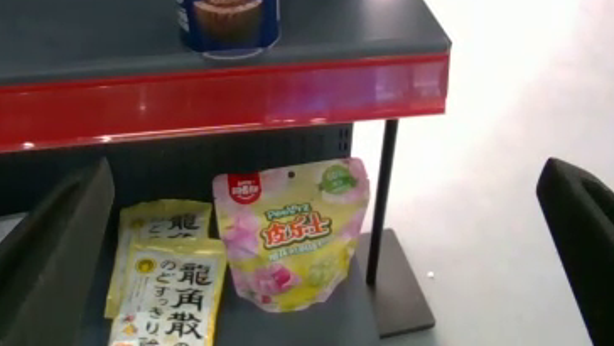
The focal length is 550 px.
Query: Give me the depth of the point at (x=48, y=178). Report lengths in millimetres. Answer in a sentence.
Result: The point at (x=48, y=178) sits about 774 millimeters away.
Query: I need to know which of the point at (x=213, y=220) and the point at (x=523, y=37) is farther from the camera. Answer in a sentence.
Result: The point at (x=523, y=37) sits farther back.
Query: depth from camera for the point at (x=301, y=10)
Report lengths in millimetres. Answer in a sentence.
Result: I'd estimate 401 millimeters.
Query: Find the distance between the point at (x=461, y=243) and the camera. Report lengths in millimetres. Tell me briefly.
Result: Approximately 1468 millimeters.
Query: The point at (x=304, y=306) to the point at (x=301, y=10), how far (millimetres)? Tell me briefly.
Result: Around 437 millimeters.
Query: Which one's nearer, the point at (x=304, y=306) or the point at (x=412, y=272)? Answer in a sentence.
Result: It's the point at (x=304, y=306).
